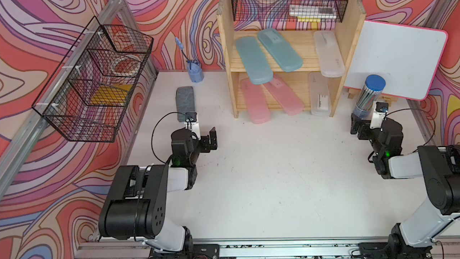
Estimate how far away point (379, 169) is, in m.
0.747
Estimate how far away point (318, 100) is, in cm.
101.3
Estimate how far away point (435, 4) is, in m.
1.001
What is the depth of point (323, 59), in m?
0.869
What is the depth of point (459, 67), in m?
0.915
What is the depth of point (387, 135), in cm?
75.8
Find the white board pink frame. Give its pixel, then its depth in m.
(407, 57), 1.039 m
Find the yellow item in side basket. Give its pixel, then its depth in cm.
(116, 94), 72.6 cm
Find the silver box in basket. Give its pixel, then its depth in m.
(302, 10), 0.824 m
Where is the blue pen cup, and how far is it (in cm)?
(196, 74), 114.4 cm
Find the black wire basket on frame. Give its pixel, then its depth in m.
(85, 100), 0.751 m
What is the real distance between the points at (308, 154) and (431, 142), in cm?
49.4
